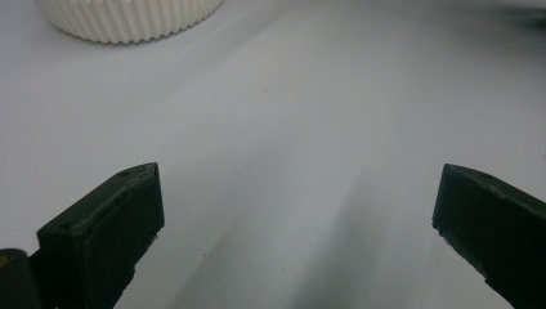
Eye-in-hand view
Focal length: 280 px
Operator: Of the two, the spot at pixel (299, 287) and the basket seen at (129, 19), which one is farther back?
Robot: the basket seen at (129, 19)
Operator: Taking depth into account, what's the distance between the basket seen at (129, 19) and the spot at pixel (18, 35)?
Robot: It's about 8.8 centimetres.
Operator: Tell me the distance from the camera to the spot at pixel (214, 138).
Robot: Its depth is about 16.0 centimetres.
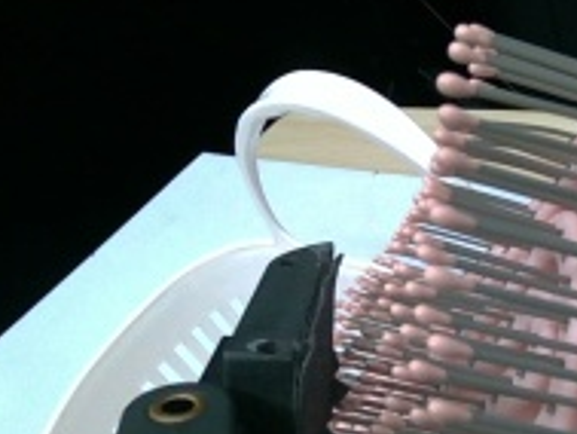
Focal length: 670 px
Operator: Of the two, the white basket seen at (129, 353) and the spot at pixel (517, 32), which one is farther back?
Robot: the spot at pixel (517, 32)
Operator: Taking depth into account, what's the distance between the spot at pixel (62, 325) and the white basket seen at (129, 353)?
Robot: It's about 26.8 centimetres.
Operator: Tell me the distance from the camera to the spot at pixel (126, 313).
Robot: Its depth is about 43.0 centimetres.
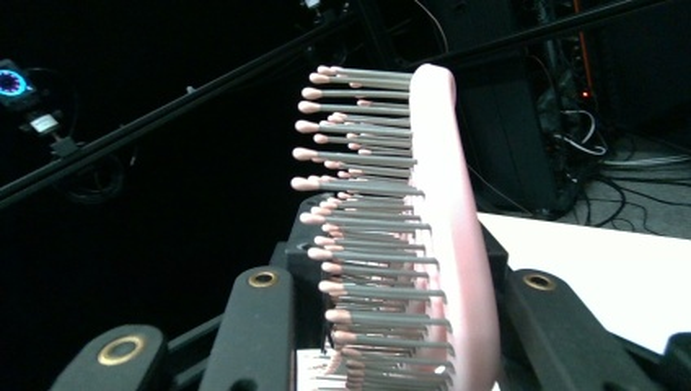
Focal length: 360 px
Operator: Of the two, the spot at pixel (160, 243) and the spot at pixel (494, 254), which one is farther back?
Robot: the spot at pixel (160, 243)
Operator: Taking depth into account, what's the distance between the spot at pixel (574, 282) and the brush seen at (457, 237)?
Robot: It's about 35.5 centimetres.
Operator: Tell me the distance from the camera to the spot at pixel (36, 85).
Robot: Its depth is about 77.6 centimetres.
